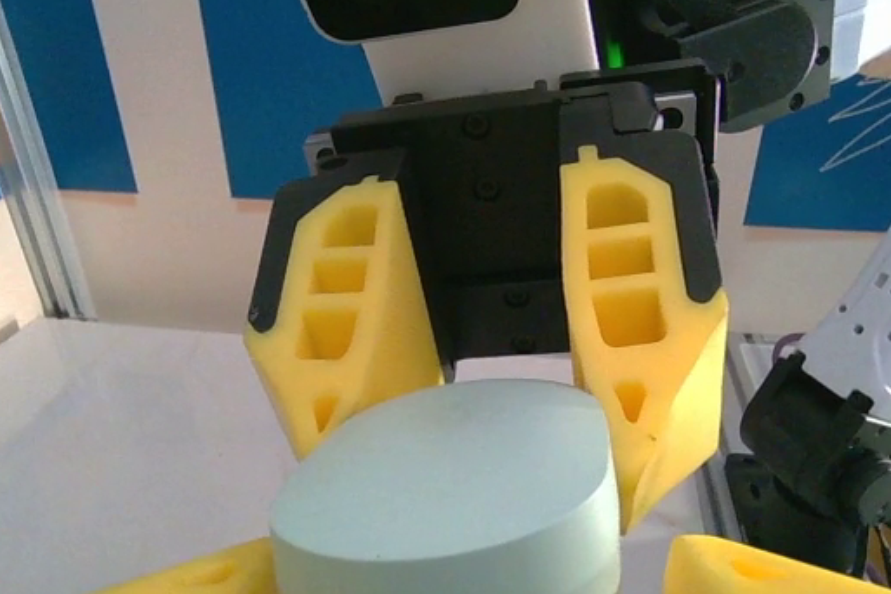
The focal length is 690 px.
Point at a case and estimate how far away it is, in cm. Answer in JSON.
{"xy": [445, 554], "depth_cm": 6.4}
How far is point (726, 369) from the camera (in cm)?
68.2
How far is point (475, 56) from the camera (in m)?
0.156
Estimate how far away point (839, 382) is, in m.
0.388
